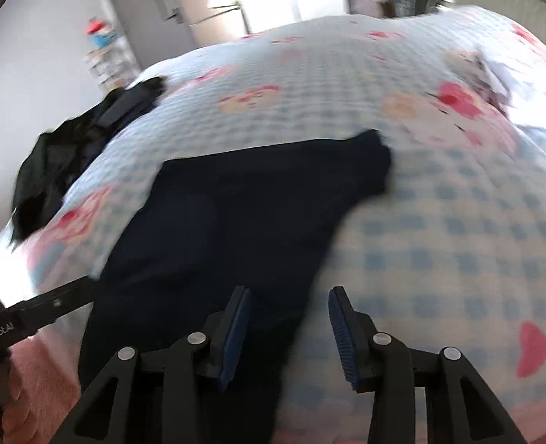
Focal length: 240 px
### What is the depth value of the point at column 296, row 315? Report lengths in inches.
About 4.8 inches

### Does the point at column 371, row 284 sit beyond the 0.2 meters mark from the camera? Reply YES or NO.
NO

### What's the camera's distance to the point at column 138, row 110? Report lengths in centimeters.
About 51.6 centimeters

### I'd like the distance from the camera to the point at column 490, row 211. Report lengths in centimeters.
About 12.0 centimeters

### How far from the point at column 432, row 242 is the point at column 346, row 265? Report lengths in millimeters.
About 57 millimeters

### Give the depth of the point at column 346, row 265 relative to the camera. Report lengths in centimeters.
About 13.8 centimeters

